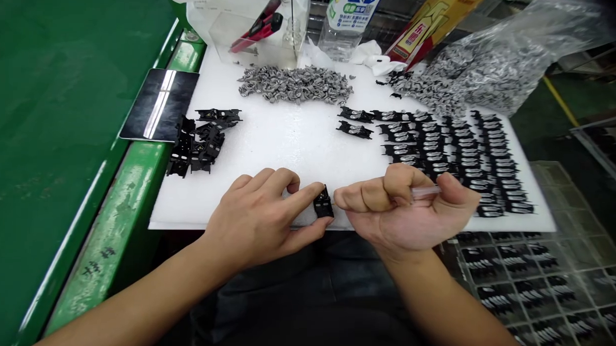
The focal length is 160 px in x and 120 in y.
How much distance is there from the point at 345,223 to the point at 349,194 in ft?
0.246

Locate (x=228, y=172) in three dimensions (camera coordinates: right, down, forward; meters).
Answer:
(-0.104, 0.000, 0.199)

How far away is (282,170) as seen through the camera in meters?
0.172

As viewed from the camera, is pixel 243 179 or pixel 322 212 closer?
pixel 243 179

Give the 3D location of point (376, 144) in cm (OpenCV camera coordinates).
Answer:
(10.7, -5.9, 25.9)

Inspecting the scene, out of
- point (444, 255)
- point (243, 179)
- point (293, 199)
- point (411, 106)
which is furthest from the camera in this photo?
point (444, 255)

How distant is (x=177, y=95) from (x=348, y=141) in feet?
0.895

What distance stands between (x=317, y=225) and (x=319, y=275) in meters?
0.207

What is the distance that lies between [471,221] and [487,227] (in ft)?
0.088

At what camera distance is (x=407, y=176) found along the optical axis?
0.460 feet

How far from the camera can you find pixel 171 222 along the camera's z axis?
183 millimetres

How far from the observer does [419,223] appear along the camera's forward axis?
140 millimetres

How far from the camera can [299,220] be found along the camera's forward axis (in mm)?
200

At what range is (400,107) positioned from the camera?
11.48 inches

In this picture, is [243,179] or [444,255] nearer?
[243,179]

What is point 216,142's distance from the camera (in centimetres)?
19.7

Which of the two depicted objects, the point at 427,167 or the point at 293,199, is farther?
the point at 427,167

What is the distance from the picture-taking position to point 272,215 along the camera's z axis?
140mm

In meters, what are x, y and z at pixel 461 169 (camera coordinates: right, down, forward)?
(0.246, -0.008, 0.273)

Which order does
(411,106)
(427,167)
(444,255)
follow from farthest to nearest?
(444,255) > (411,106) > (427,167)

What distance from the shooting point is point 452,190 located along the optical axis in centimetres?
12.8

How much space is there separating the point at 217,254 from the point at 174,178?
5.17 inches

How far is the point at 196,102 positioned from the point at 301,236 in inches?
11.11
